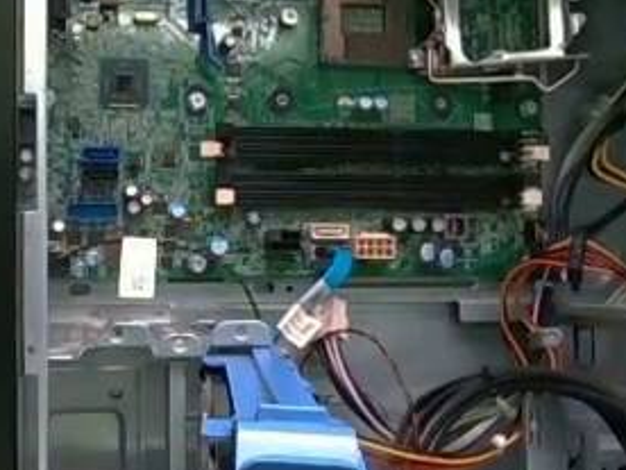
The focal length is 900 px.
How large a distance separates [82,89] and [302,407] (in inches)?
11.19

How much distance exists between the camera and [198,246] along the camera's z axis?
0.398m

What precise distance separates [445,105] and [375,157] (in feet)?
0.146

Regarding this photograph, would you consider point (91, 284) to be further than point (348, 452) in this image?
Yes

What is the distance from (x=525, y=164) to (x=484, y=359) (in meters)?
0.094

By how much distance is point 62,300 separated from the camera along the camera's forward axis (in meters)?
0.387

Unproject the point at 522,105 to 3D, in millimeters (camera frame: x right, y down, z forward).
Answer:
(98, -61, 438)

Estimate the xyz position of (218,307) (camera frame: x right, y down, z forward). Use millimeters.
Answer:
(-43, 33, 401)

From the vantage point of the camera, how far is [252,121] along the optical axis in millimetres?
407

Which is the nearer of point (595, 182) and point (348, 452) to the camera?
point (348, 452)

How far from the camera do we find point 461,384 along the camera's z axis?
0.392 meters

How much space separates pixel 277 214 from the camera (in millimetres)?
406

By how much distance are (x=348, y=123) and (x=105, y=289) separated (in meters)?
0.134

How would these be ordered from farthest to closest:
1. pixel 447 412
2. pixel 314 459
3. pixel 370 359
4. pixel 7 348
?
pixel 370 359 → pixel 447 412 → pixel 7 348 → pixel 314 459

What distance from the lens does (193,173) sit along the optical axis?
1.309 feet

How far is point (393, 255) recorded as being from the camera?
0.413 m

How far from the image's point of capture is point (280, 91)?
411 millimetres

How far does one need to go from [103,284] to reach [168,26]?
120 mm

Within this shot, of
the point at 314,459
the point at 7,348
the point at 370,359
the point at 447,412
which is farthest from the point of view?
the point at 370,359

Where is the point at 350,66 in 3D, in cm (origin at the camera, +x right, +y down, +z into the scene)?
(1.6, -7.7, 41.9)

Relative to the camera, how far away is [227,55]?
1.328 feet

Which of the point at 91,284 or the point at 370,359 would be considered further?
the point at 370,359

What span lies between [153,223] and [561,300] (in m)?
0.185
